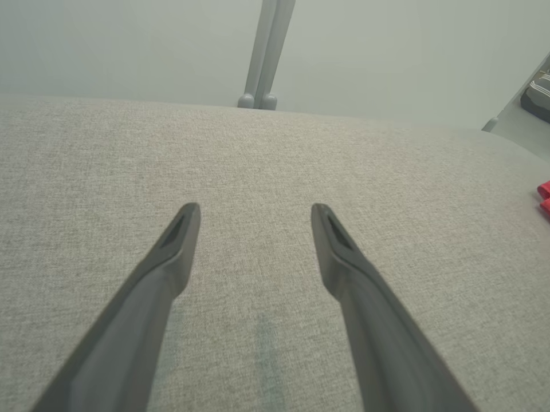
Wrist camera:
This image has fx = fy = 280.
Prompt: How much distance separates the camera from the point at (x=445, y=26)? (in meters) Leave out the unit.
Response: 0.695

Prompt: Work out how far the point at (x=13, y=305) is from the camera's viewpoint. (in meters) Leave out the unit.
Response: 0.115

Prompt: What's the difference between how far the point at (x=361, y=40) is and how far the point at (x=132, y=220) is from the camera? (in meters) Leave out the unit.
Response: 0.492

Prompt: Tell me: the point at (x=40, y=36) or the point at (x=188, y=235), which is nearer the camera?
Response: point at (x=188, y=235)

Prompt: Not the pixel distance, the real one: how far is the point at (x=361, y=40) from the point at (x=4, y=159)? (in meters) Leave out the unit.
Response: 0.714

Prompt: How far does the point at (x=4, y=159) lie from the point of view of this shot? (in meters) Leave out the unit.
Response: 0.168

